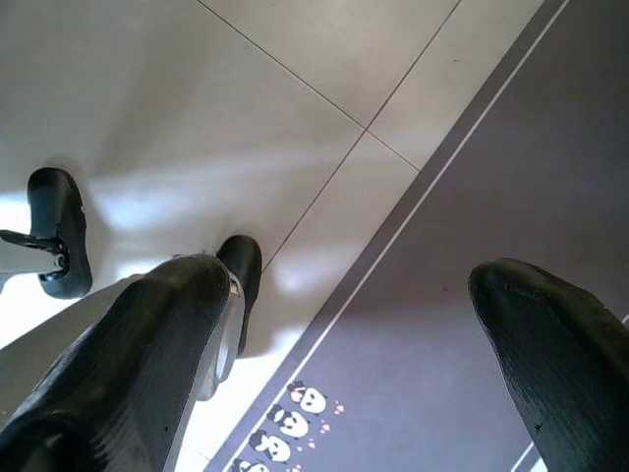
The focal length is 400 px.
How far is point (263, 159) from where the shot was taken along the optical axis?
1.966 feet

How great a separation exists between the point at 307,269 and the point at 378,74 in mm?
322

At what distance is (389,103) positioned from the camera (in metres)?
0.604

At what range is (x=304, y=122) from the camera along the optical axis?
598 millimetres

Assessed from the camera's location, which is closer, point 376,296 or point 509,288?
point 509,288

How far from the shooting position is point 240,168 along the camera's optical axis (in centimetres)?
59.8

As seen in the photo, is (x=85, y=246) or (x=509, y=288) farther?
(x=85, y=246)

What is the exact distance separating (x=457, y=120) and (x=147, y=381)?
630mm

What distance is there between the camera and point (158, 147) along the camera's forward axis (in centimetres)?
58.7

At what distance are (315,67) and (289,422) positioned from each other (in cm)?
56.2

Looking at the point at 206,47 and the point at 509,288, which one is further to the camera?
the point at 206,47

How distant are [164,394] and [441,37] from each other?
66.3 cm

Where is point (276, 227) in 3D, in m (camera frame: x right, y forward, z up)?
(-0.059, 0.610, 0.004)

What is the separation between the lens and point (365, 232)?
61.4 cm

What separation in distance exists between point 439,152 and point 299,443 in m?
0.520

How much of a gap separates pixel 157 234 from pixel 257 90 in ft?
0.874

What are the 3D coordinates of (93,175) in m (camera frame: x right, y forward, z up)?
(-0.333, 0.585, 0.082)

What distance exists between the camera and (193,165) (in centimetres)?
59.3

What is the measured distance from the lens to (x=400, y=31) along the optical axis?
59.7cm

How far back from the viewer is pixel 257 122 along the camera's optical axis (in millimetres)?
593

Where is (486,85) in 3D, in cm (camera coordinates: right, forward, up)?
(26.7, 60.4, 22.5)
